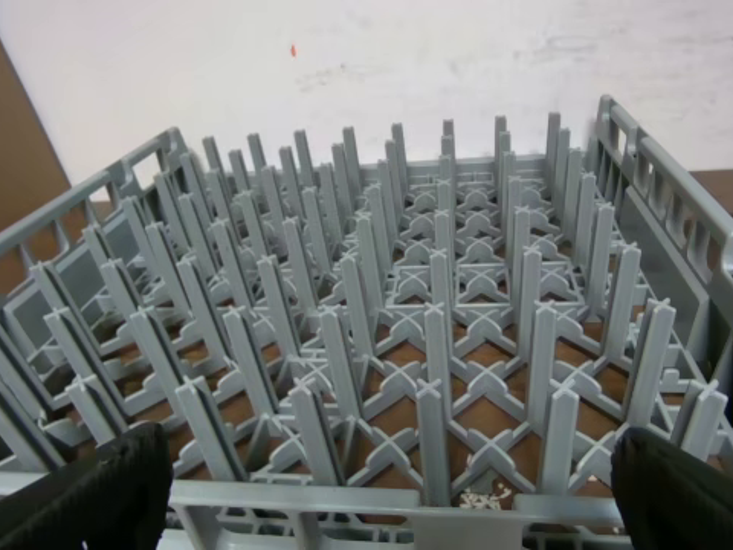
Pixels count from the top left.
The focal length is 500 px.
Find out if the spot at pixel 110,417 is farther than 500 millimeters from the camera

Nope.

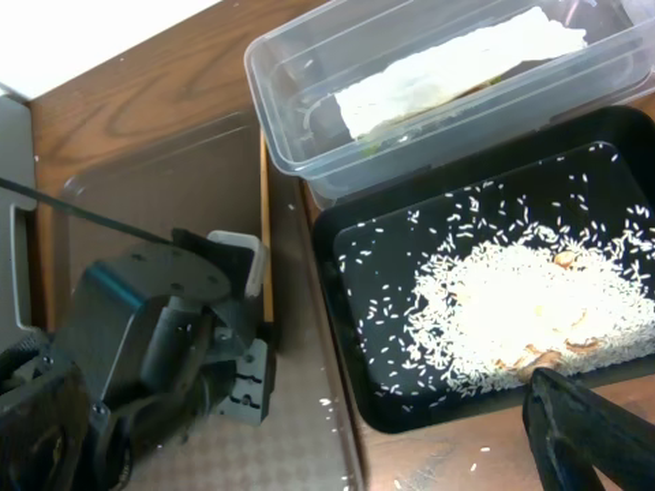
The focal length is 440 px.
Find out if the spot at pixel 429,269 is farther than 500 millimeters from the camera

Nope.

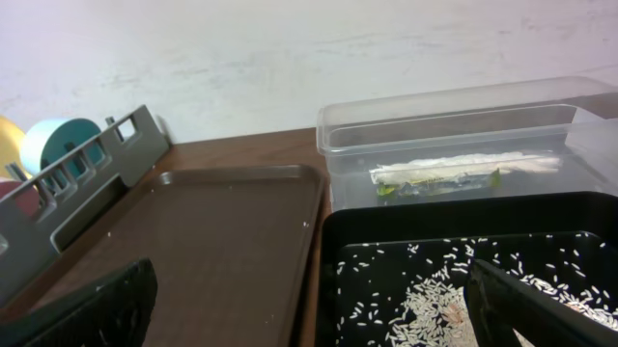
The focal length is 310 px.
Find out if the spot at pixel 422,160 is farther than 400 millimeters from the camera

Nope.

